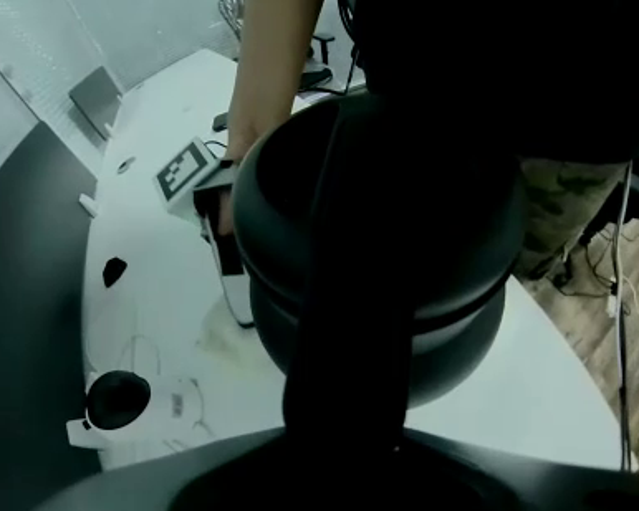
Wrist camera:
(1) What's the range from the camera to the black kettle at 373,237? Round it.
Solution: 7 centimeters
(2) Pixel 474,381 vs pixel 216,134: is the first one farther from the camera? Yes or no?
Solution: no
(3) How far do you reckon pixel 166,315 is from the black kettle at 373,237? Round it.
Solution: 34 centimeters
(4) How much farther from the viewer is pixel 305,81 than pixel 110,300? Round it.
Solution: 101 centimeters
(5) Tell me which of pixel 447,409 and pixel 166,315 sits nearer to the lens.
Solution: pixel 447,409
(6) Distance of pixel 161,161 from the lens? Round it.
Solution: 56 centimeters
